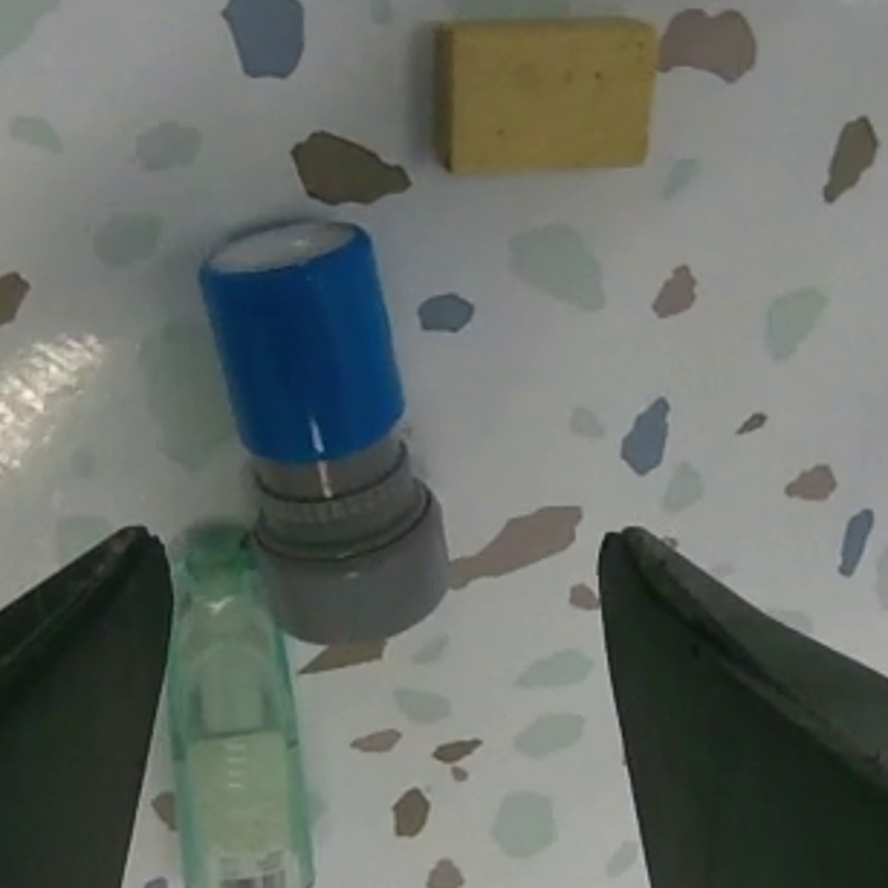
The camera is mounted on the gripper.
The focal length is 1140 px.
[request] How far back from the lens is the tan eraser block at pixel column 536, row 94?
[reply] It's about 6.8 inches away.
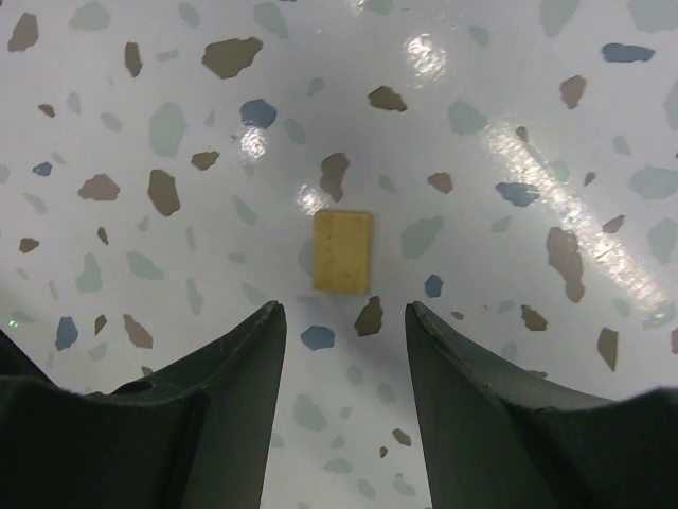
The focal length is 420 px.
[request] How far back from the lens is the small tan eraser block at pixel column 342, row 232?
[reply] It's about 6.4 inches away.
